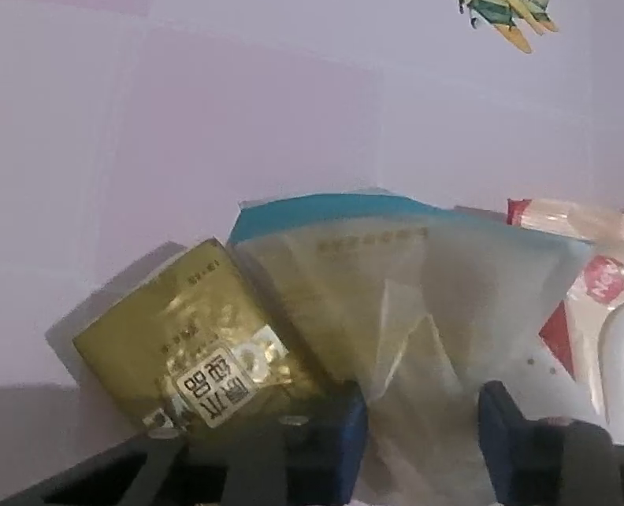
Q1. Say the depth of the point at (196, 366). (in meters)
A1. 0.162 m

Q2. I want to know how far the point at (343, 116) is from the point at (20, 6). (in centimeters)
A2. 13.8 cm

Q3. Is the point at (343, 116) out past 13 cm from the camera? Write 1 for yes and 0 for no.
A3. 1

